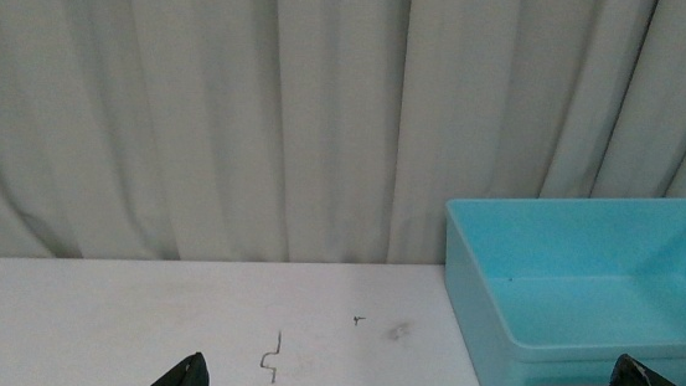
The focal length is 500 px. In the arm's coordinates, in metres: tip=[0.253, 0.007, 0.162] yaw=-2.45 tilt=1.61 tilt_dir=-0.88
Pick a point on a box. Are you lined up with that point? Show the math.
Box: pixel (485, 304)
Where the gripper would land if lowered straight down: below the image
Error right in the image ~ 0.107 m
Error up in the image ~ 0.262 m
Image right, in the arm's axes = (cos(yaw), sin(yaw)) = (cos(-2.45), sin(-2.45)) = (-0.770, -0.638)
Image up, in the arm's axes = (-sin(yaw), cos(yaw)) = (0.638, -0.770)
Move = error right * image right + error up * image up = 0.107 * (-0.770, -0.638) + 0.262 * (0.638, -0.770) = (0.085, -0.270) m
Target = tip + move = (0.253, 0.007) + (0.085, -0.270) = (0.338, -0.263) m
Distance to move = sqrt(0.085**2 + (-0.270)**2) = 0.283 m
Lined up (within 0.02 m)? 0.283 >= 0.02, so no
